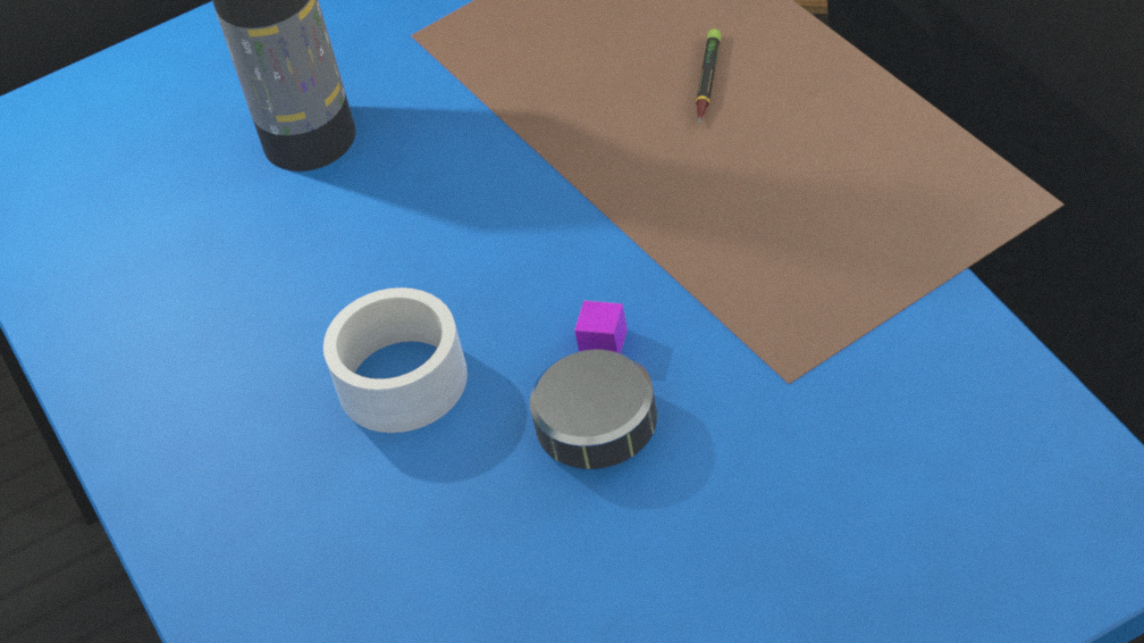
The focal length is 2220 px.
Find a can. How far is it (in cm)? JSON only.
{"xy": [593, 409], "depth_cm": 150.6}
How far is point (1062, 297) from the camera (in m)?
2.130
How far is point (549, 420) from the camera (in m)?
1.505
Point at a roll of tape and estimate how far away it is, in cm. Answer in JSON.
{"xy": [384, 329], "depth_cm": 160.6}
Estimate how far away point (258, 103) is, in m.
1.709
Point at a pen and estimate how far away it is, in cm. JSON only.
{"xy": [708, 72], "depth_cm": 174.8}
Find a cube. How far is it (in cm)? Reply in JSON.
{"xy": [601, 326], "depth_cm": 156.3}
